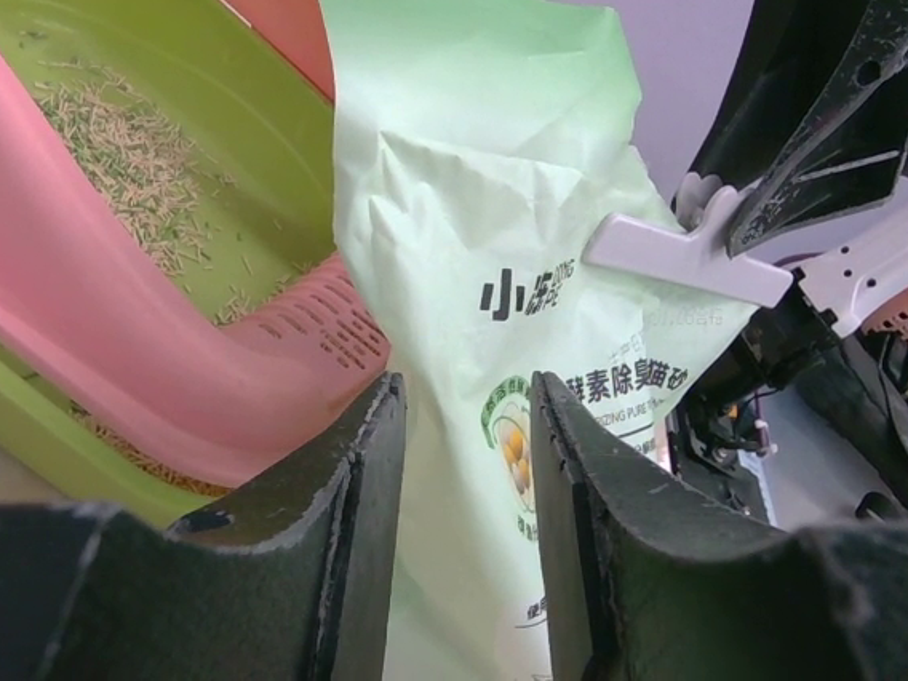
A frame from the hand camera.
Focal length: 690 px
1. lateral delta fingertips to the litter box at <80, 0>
left by 0.248 m
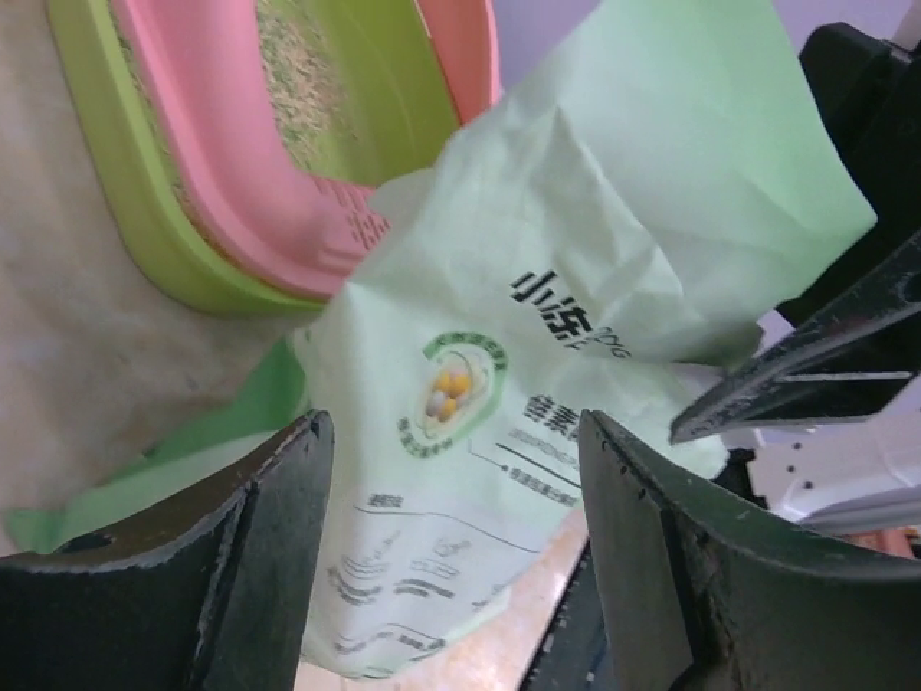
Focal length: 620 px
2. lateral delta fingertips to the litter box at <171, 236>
left by 0.125 m
